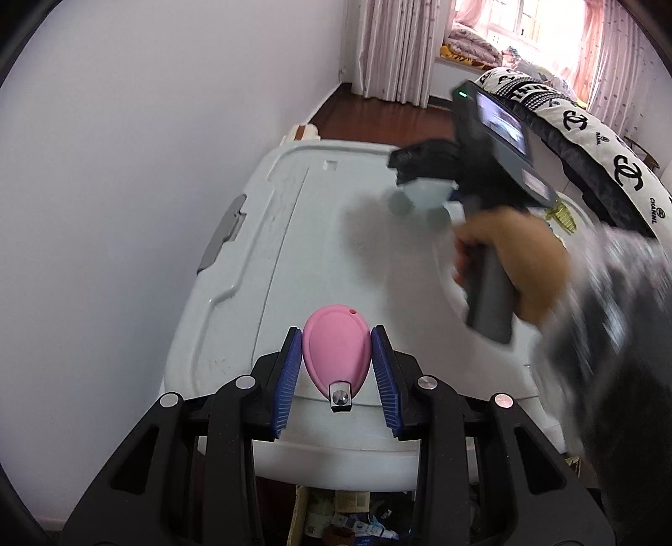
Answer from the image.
- pixel column 137, row 343 range from camera (m): 0.34
- depth order pixel column 415, row 226 vs pixel column 203, row 193 - farther: pixel column 203, row 193
- 3D distance between pixel column 137, row 343 and pixel column 203, row 193 (m): 0.33
- pixel column 512, row 143 depth from viewpoint (m): 0.16
- pixel column 167, row 101 depth from viewpoint (m): 0.29
